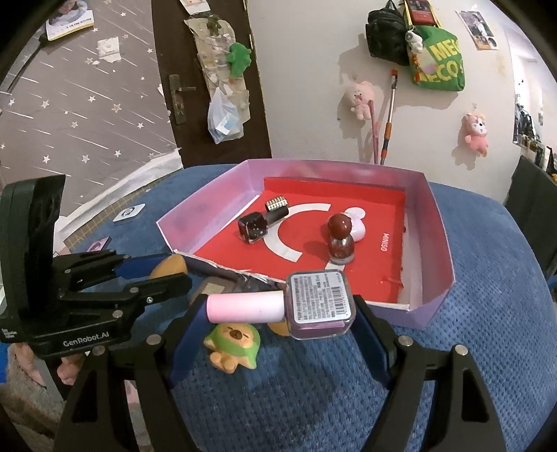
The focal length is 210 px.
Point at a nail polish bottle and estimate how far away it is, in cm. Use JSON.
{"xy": [254, 225], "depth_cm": 28.1}
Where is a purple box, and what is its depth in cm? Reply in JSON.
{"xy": [198, 218], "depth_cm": 30.7}
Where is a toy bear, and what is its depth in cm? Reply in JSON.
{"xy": [235, 344], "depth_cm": 14.6}
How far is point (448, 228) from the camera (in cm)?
25.2
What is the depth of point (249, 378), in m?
0.15
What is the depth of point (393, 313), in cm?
14.6
